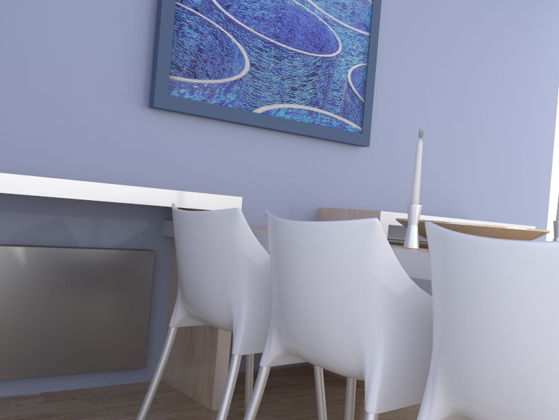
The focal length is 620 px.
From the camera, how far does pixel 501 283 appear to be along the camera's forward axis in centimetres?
102

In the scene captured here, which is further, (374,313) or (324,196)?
(324,196)

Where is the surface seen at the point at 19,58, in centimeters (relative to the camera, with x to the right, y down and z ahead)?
(-98, -57, 243)

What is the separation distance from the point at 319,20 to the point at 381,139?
776mm

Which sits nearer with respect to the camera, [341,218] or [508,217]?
[341,218]

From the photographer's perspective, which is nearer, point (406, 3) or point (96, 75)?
point (96, 75)

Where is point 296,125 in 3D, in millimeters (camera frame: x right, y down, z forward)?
(87, -420, 3103)

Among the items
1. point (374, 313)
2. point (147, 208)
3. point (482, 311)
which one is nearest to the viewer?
point (482, 311)

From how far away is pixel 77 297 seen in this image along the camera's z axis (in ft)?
8.23

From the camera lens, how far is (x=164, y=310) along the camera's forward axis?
2814 mm

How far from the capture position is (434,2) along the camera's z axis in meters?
3.75

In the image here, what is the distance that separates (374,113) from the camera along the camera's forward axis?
3499 mm

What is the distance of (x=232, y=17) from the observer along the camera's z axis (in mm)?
2877

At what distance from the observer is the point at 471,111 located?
399 centimetres

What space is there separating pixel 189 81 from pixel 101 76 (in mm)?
369

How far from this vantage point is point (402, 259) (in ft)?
5.24

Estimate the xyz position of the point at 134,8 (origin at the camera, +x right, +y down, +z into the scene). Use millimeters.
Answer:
(-611, -846, 2681)

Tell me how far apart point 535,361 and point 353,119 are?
244 centimetres

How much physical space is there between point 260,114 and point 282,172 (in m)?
0.33

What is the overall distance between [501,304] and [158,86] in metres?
1.99

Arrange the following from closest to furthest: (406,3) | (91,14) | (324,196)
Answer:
(91,14) → (324,196) → (406,3)

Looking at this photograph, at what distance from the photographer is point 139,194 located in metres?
2.24

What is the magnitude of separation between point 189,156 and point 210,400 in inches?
42.4
